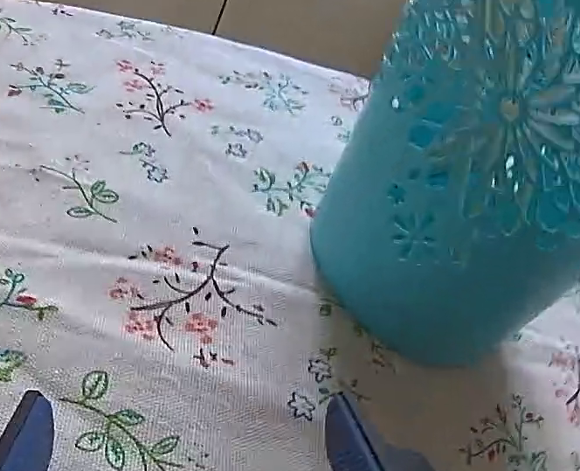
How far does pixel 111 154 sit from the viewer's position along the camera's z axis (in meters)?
0.203

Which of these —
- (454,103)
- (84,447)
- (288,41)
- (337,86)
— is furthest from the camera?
(288,41)

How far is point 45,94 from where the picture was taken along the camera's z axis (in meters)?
0.211

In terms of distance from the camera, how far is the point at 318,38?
102.4cm

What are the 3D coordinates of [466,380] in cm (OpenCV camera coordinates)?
(7.3, 5.7, 20.4)

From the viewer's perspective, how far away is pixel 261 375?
163 millimetres

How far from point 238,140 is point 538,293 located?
0.488 feet

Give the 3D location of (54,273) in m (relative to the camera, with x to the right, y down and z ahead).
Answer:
(-0.071, 0.011, 0.153)

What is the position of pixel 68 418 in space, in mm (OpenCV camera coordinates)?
(-56, 47, 125)

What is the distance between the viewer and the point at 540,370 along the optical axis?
23.1 centimetres

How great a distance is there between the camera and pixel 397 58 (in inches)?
6.72

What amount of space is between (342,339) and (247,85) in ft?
0.530

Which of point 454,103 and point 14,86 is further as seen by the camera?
point 14,86

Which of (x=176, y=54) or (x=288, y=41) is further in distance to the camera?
(x=288, y=41)

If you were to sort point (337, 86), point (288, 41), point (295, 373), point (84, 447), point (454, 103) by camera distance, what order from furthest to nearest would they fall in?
point (288, 41) → point (337, 86) → point (295, 373) → point (454, 103) → point (84, 447)

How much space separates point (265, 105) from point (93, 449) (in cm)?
20.6

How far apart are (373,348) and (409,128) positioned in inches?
3.15

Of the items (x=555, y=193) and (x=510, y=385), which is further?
(x=510, y=385)

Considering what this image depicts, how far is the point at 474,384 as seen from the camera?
20.5 cm

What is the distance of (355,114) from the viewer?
12.67 inches

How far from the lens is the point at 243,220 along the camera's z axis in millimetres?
211

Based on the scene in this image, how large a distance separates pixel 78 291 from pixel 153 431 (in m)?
0.049

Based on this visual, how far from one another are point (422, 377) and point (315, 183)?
0.337 ft
